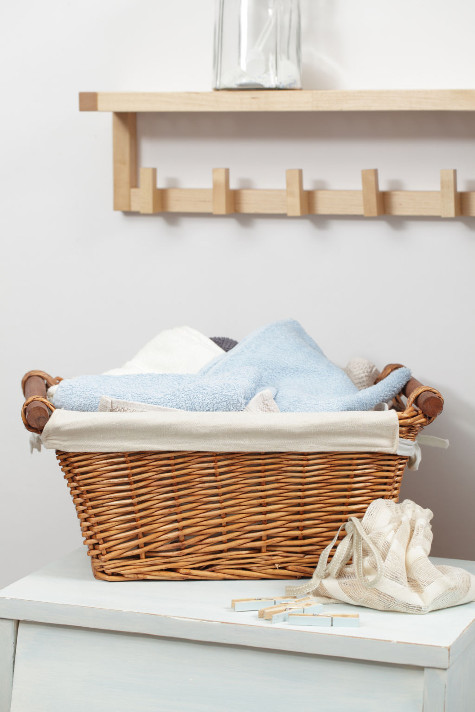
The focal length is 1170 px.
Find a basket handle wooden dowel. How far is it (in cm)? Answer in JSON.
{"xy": [420, 398], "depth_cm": 115.0}
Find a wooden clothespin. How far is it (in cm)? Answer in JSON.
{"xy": [261, 602], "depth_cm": 110.5}
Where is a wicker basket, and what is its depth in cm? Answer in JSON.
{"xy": [221, 501], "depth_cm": 116.6}
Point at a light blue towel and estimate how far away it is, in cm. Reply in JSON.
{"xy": [244, 379], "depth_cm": 120.2}
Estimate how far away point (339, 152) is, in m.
1.539
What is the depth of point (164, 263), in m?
1.633
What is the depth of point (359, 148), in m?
1.529
